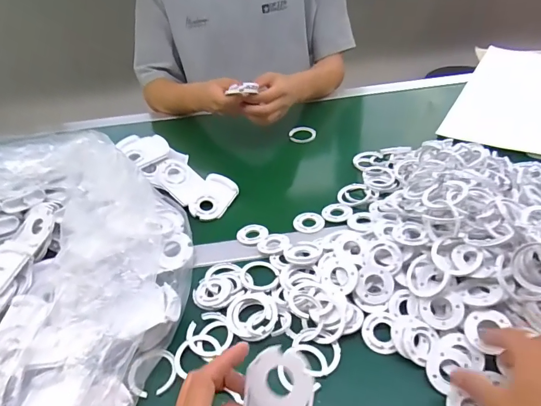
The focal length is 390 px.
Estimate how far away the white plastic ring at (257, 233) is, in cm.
56.6
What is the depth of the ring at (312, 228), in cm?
57.5
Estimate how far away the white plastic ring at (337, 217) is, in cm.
58.2
